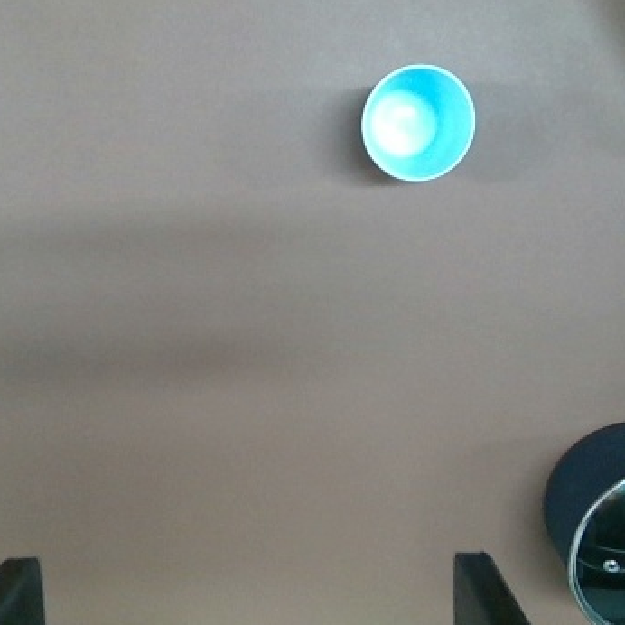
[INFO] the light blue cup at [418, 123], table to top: 0.047 m
